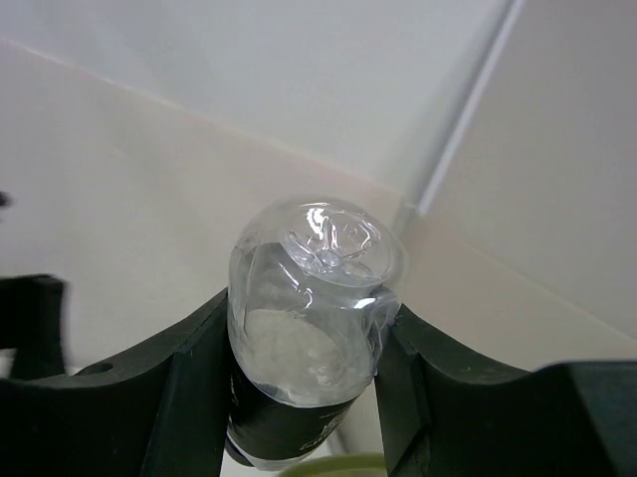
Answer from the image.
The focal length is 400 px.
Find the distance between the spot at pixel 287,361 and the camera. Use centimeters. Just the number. 11.4
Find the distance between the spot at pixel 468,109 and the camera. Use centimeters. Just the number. 82.8
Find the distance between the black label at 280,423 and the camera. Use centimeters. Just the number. 12.2
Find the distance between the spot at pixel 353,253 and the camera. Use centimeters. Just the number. 12.1
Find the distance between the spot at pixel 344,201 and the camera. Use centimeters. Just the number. 85.4
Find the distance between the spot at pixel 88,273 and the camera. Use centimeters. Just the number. 74.4
